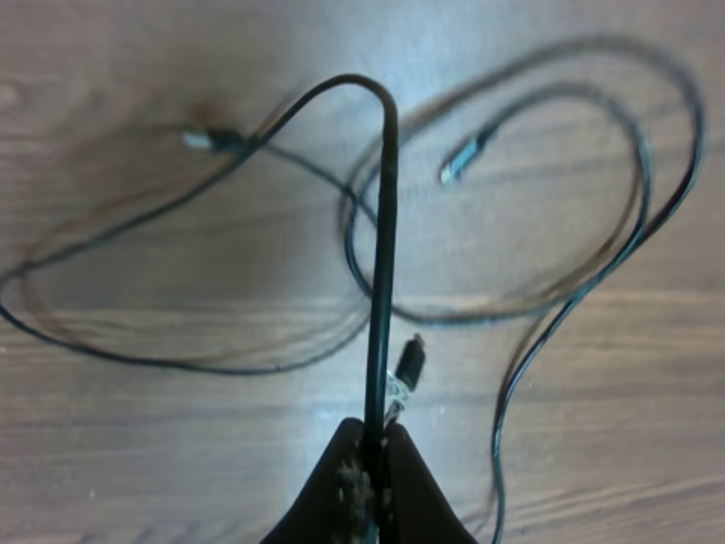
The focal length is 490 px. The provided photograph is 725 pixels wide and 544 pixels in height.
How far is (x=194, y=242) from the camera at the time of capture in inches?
11.23

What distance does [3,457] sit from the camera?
312 millimetres

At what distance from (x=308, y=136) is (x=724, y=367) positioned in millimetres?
343

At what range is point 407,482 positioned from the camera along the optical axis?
0.067m

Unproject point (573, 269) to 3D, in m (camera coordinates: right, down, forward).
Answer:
(0.138, -0.002, 0.316)

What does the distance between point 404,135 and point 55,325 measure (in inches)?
9.09

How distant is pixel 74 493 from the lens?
12.82 inches

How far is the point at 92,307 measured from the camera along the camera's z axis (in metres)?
0.290

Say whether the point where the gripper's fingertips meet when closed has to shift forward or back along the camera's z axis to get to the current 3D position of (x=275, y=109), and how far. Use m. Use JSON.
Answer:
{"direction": "forward", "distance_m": 0.174}

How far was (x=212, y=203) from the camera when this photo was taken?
0.918 feet

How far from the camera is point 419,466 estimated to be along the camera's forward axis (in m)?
0.073

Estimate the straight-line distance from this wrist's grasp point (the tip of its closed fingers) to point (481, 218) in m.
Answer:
0.226

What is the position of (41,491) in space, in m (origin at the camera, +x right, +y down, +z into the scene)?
(-0.208, 0.142, 0.322)

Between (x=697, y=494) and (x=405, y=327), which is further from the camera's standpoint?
(x=697, y=494)

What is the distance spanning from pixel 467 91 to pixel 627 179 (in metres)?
0.119

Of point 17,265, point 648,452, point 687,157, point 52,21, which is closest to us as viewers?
point 52,21

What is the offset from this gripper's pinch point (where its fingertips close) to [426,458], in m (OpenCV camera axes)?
(0.043, 0.099, 0.253)

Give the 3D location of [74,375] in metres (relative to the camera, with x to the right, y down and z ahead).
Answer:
(-0.174, 0.063, 0.301)

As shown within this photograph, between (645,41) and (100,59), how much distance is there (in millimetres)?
301

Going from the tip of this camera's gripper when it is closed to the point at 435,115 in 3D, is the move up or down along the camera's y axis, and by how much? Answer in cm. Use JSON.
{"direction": "up", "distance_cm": 12.3}

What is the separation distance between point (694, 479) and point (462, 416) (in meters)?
0.213

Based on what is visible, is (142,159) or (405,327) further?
(405,327)

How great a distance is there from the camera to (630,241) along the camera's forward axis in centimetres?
31.4

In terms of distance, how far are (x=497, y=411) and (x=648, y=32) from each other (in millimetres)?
257

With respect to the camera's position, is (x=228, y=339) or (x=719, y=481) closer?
(x=228, y=339)

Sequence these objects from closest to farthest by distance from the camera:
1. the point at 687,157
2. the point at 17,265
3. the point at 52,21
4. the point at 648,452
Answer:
the point at 52,21
the point at 17,265
the point at 687,157
the point at 648,452

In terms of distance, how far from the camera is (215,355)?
1.008ft
